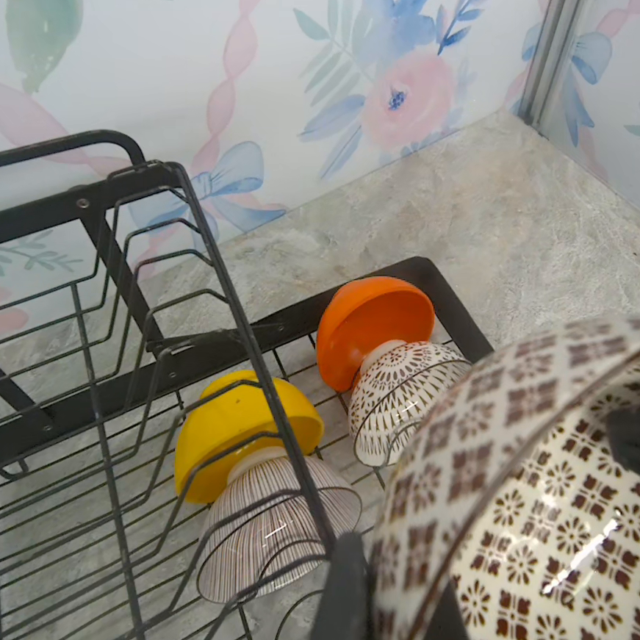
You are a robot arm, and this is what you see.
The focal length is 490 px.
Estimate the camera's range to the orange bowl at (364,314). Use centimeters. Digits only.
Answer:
41.7
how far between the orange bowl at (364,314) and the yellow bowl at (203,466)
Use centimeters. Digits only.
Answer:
16.2
